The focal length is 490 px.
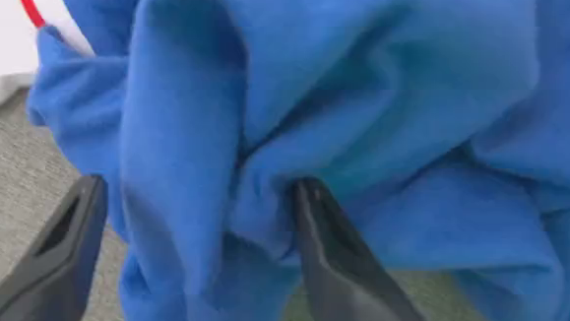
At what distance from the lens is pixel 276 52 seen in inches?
3.53

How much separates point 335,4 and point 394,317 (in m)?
0.052

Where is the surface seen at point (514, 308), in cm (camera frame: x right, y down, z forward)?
(5.4, 3.5, 12.9)

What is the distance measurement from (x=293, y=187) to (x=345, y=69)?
0.028 meters

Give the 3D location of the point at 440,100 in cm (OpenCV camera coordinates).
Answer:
(3.1, -1.2, 10.5)

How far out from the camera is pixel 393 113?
0.352ft

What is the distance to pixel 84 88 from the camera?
144 mm

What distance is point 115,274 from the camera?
6.41 inches

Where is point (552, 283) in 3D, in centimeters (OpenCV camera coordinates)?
(5.8, 2.7, 11.9)

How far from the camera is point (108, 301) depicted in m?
0.162

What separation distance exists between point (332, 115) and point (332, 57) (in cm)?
1.5

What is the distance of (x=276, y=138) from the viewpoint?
10.5 cm

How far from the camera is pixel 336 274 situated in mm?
84

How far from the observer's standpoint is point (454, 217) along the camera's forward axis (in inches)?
4.75

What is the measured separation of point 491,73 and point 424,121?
1.6 cm

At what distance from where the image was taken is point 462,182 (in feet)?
0.405
